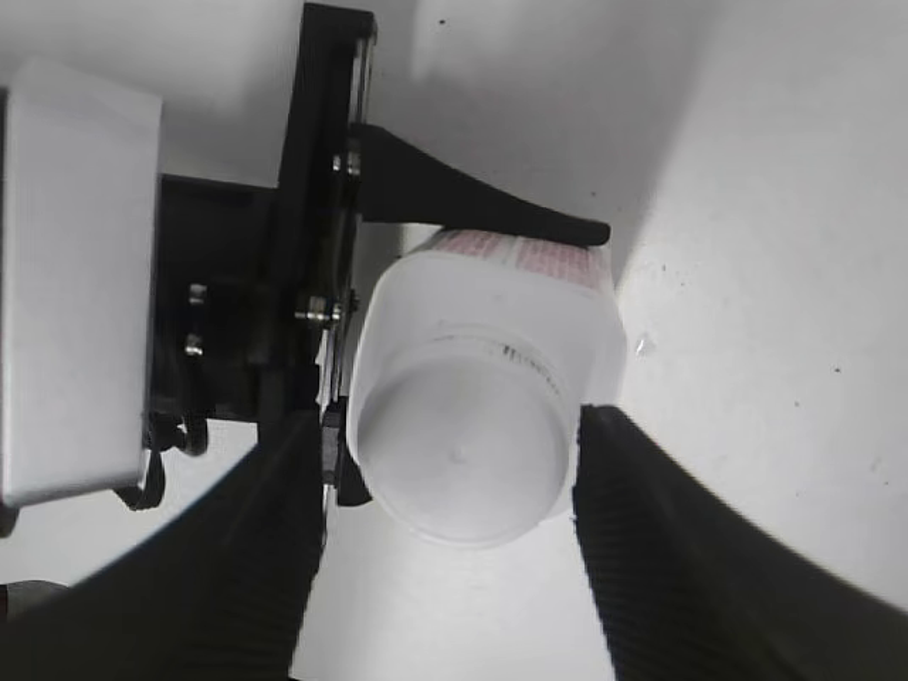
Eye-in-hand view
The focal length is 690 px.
How far must you still advance to be level with the bottle at x=493, y=332? 0.020 m
Verify: TCP axis passes within 0.039 m of the bottle at x=493, y=332. (Y/N) Y
